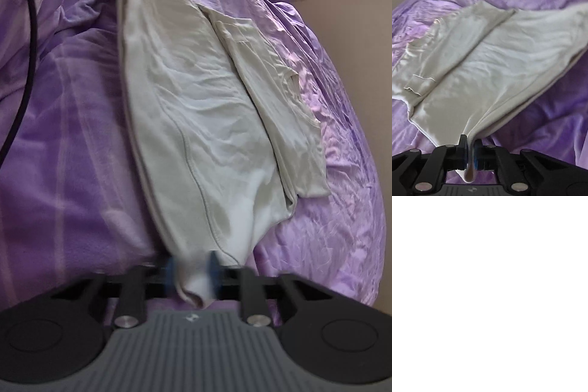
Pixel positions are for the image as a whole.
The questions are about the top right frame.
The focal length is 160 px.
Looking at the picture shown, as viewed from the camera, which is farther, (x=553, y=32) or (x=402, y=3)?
(x=402, y=3)

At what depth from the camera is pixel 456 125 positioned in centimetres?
30.7

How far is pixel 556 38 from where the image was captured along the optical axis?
1.093 ft

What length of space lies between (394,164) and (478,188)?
0.050 metres

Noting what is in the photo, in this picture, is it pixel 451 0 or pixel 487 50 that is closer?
pixel 487 50

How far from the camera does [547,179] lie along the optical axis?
64 millimetres

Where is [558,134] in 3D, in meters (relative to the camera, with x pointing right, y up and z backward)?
(0.100, -0.051, -0.216)

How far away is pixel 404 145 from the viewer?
0.310 metres

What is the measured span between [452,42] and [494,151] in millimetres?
491

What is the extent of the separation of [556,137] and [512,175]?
6.67 inches

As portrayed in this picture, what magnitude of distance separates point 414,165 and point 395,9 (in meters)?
1.357

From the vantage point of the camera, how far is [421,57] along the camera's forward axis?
20.13 inches

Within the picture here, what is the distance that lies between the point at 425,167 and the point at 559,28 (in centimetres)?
39.5

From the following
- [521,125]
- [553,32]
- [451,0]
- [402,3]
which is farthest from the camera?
[402,3]

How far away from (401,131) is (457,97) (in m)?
0.165

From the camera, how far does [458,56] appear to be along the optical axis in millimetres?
464

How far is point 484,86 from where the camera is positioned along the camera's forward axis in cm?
36.9

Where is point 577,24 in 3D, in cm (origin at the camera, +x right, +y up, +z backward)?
(20.0, 16.3, -30.0)

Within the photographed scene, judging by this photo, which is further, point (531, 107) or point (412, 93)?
point (412, 93)

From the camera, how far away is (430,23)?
0.636m

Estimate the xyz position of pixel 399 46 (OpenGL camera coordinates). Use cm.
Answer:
(-39.0, 23.1, -60.7)

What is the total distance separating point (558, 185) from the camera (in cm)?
5.9

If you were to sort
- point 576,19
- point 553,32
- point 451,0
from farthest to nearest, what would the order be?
point 451,0, point 553,32, point 576,19
